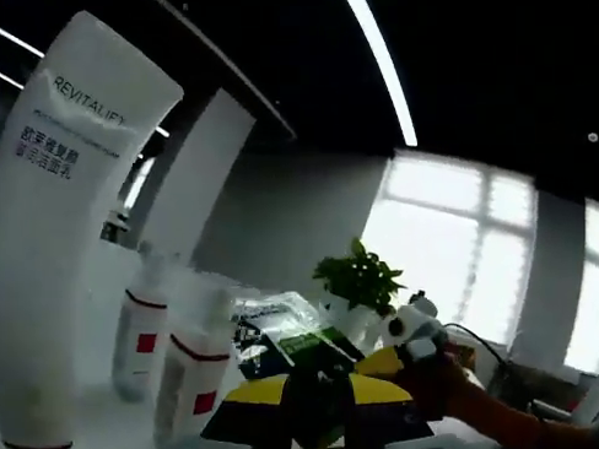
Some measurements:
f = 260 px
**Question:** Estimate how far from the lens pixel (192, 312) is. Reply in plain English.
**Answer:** Its depth is about 0.4 feet.

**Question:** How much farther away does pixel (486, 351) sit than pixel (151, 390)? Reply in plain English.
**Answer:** Estimated 4.7 feet.

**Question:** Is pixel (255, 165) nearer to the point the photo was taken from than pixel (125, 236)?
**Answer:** no

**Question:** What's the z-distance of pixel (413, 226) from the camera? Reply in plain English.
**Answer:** Roughly 7.9 feet.

